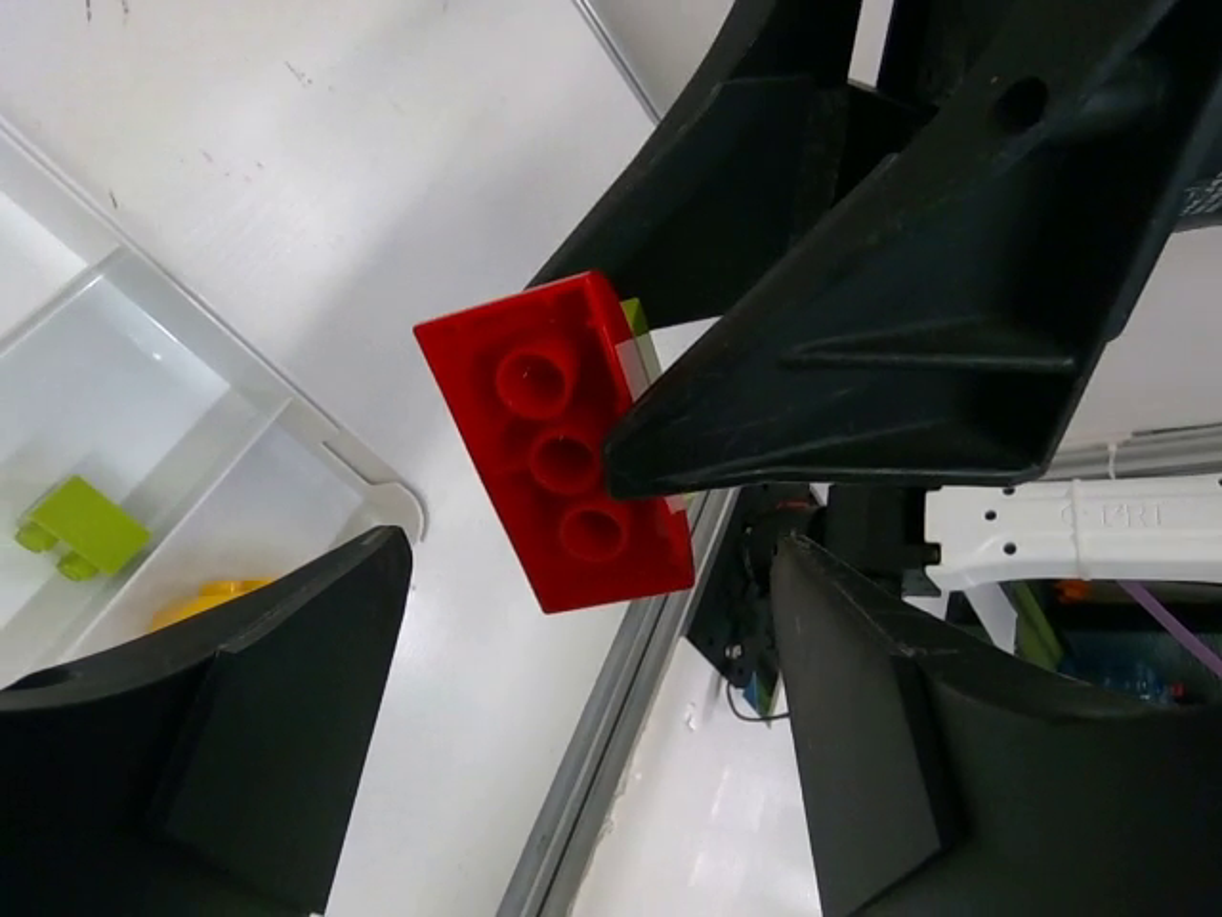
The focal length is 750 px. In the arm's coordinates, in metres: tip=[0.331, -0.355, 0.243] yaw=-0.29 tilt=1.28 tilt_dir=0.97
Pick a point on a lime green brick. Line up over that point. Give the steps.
Lime green brick: pixel (73, 516)
Going straight down, the gripper lands at: (580, 549)
Offset right in the image ≈ -0.056 m
Offset up in the image ≈ 0.025 m
Image right, in the arm's axes = (cos(yaw), sin(yaw)) = (cos(-0.29), sin(-0.29)) = (0.958, -0.286)
Image up, in the arm's axes = (-sin(yaw), cos(yaw)) = (0.286, 0.958)
Move = offset right · image right + offset up · image up = -0.056 · (0.958, -0.286) + 0.025 · (0.286, 0.958) = (-0.046, 0.040) m
Target = tip + move = (0.331, -0.355) + (-0.046, 0.040) = (0.285, -0.315) m
Length of the move = √((-0.046)² + 0.040²) = 0.061 m
Lined up to begin with (within 0.02 m)? 0.061 ≥ 0.02, so no
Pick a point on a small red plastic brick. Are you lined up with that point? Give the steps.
Small red plastic brick: pixel (527, 373)
Going straight down, the gripper lands at: (580, 549)
Offset right in the image ≈ -0.027 m
Offset up in the image ≈ 0.025 m
Image right, in the arm's axes = (cos(yaw), sin(yaw)) = (cos(-0.29), sin(-0.29)) = (0.958, -0.286)
Image up, in the arm's axes = (-sin(yaw), cos(yaw)) = (0.286, 0.958)
Move = offset right · image right + offset up · image up = -0.027 · (0.958, -0.286) + 0.025 · (0.286, 0.958) = (-0.019, 0.032) m
Target = tip + move = (0.331, -0.355) + (-0.019, 0.032) = (0.312, -0.323) m
Length of the move = √((-0.019)² + 0.032²) = 0.037 m
Lined up (within 0.02 m)? 0.037 ≥ 0.02, so no
